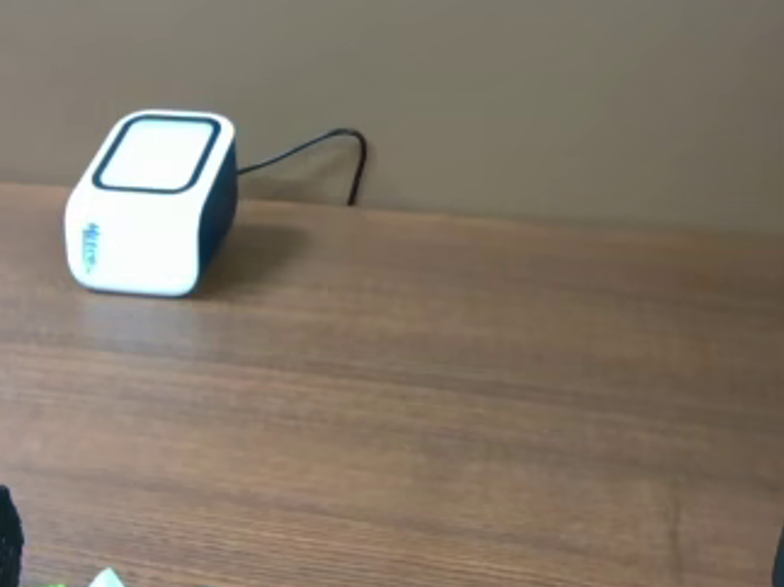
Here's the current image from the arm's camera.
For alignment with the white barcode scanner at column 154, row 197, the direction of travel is left.
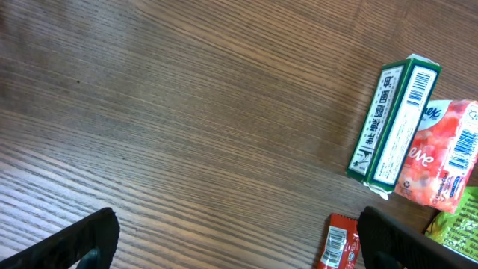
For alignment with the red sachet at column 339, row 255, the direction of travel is right.
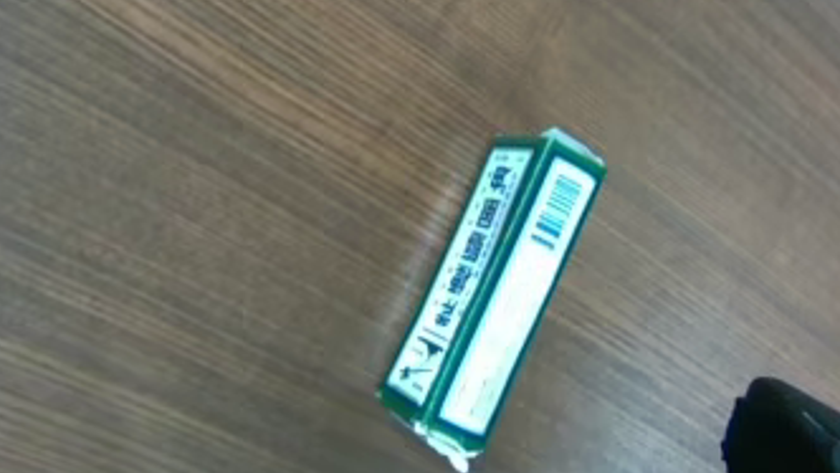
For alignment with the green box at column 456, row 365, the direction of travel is right.
